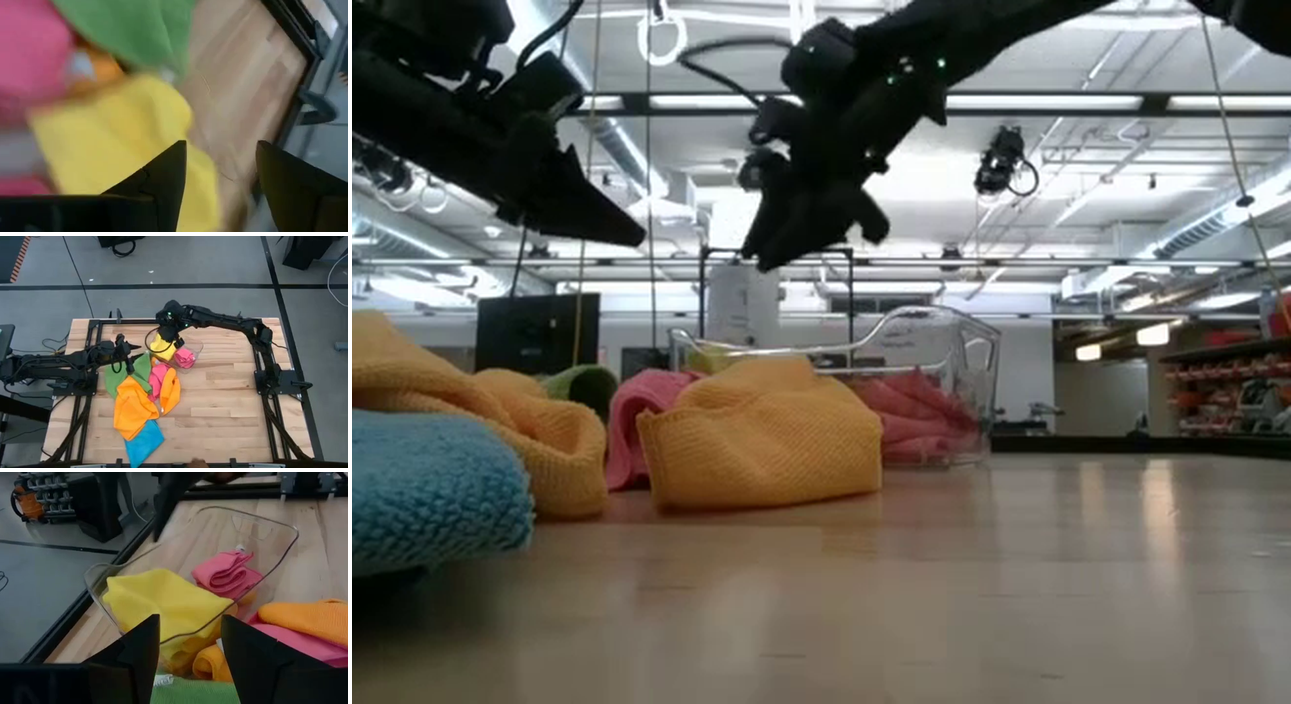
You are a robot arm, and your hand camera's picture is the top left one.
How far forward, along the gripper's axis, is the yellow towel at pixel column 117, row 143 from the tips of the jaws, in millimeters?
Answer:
64
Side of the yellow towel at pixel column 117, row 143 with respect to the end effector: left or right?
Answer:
left
